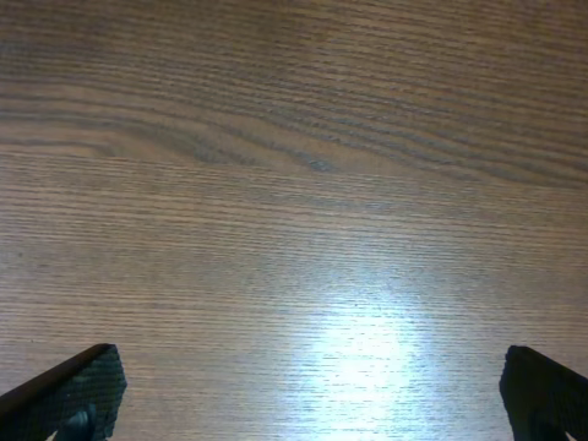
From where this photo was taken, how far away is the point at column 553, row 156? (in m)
About 0.196 m.
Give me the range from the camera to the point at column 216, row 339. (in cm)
About 20.7 cm.
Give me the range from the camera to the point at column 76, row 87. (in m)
About 0.168 m.
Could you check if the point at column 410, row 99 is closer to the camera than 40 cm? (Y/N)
Y.
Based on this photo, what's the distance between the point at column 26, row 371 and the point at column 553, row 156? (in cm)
About 28.6 cm.
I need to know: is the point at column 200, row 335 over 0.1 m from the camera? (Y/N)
Y.
